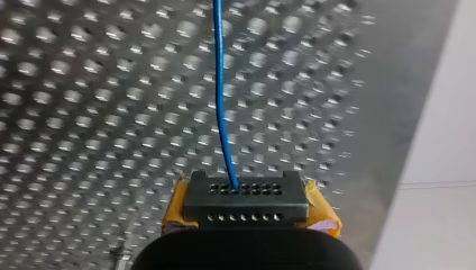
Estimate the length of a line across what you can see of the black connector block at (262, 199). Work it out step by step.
Physical span ≈ 4.0 cm
Opposite edges: (185, 199), (305, 199)
Apparent span = 305 - 185 = 120 px
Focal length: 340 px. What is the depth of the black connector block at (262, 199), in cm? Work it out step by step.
Distance = focal length × physical span / apparent span = 340 × 4.0 / 120 = 11.3 cm
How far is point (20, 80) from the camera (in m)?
0.212
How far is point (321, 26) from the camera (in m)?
0.194
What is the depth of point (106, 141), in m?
0.243
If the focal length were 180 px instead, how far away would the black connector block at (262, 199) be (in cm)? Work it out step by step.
Distance = focal length × physical span / apparent span = 180 × 4.0 / 120 = 6.0 cm
